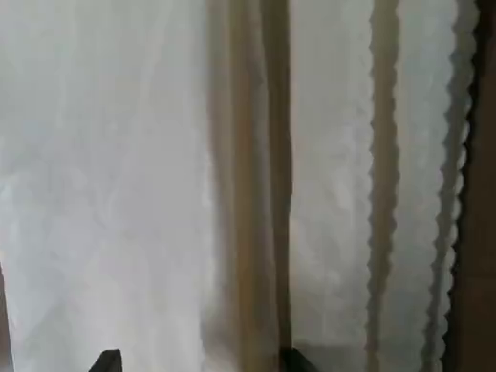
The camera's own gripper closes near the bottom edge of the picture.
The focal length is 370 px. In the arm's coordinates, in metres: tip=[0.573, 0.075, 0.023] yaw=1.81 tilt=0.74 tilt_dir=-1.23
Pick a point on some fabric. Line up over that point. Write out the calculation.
Fabric: pixel (117, 188)
Going straight down, the gripper lands at: (228, 344)
Offset right in the picture ≈ -0.088 m
Offset up in the picture ≈ 0.066 m
Picture right, in the arm's axes = (cos(yaw), sin(yaw)) = (cos(1.81), sin(1.81)) = (-0.237, 0.972)
Picture up, in the arm's axes = (-sin(yaw), cos(yaw)) = (-0.972, -0.237)
Move = offset right × picture right + offset up × picture up = -0.088 × (-0.237, 0.972) + 0.066 × (-0.972, -0.237) = (-0.043, -0.101) m
Target = tip + move = (0.573, 0.075) + (-0.043, -0.101) = (0.530, -0.026) m
Length of the move = √((-0.043)² + (-0.101)²) = 0.110 m
Lined up to begin with (within 0.02 m)? 0.110 ≥ 0.02, so no
